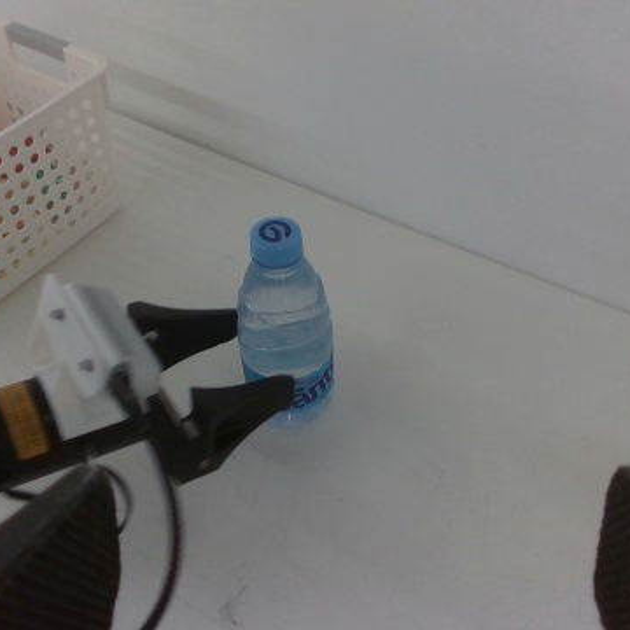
Is the bottle at pixel column 286, row 324 less than 20 centimetres from where the fingers end?
Answer: No.
